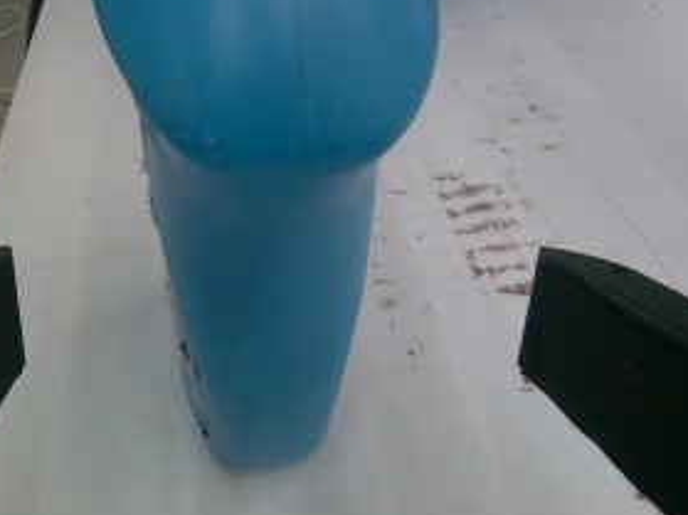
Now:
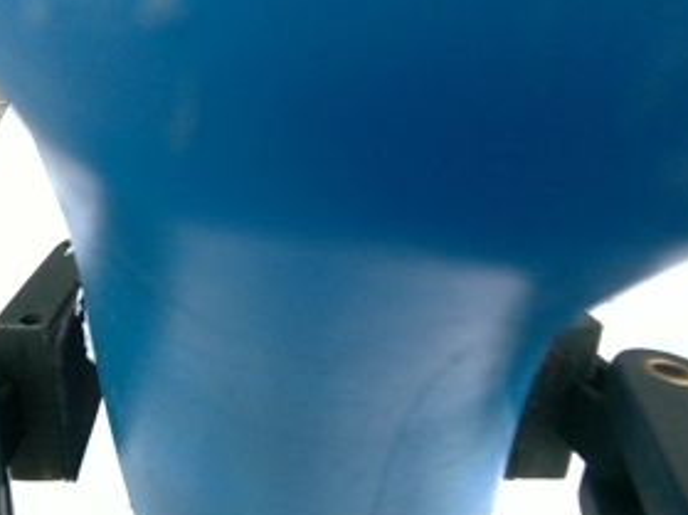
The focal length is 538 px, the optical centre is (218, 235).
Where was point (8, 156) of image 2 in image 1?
[41, 81]
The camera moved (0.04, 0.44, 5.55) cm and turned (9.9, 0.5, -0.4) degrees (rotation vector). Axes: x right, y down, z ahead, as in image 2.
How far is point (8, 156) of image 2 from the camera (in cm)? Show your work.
Match in image 1: (41, 81)
Lens distortion: small
Corrected for the turn = (41, 81) rotated by (-9.9, -0.5, 0.4) degrees = (43, 176)
Disparity in x = 43 - 8 = 35 px
Pixels from centre = 43 - 218 = -175 px
Depth = (focal length * move right - pixels from centre * move ahead) / disparity = (538 * 0.04 - (-175) * 5.55) / 35 = (21.52 - (-971.25)) / 35 = 992.77 / 35 = 28.4 cm
